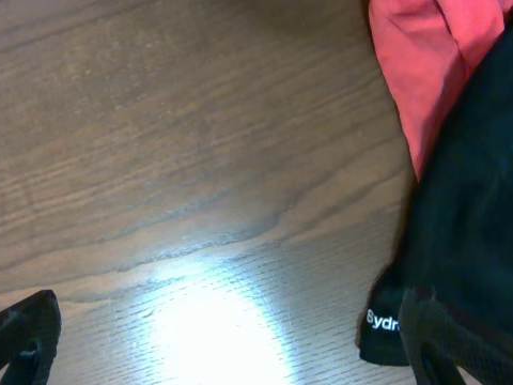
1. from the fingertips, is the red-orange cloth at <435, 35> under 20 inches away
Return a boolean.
True
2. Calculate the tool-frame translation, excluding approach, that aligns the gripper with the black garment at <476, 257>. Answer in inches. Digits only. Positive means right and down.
6.7, 2.6
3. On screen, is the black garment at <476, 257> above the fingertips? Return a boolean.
True
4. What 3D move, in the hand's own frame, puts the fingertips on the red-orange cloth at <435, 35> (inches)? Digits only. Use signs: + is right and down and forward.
5.3, -2.8, 6.8
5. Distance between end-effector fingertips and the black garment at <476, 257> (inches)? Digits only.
8.7
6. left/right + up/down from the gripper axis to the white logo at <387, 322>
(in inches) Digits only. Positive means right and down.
4.6, 4.7
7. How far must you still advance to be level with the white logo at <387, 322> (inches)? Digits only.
4.6
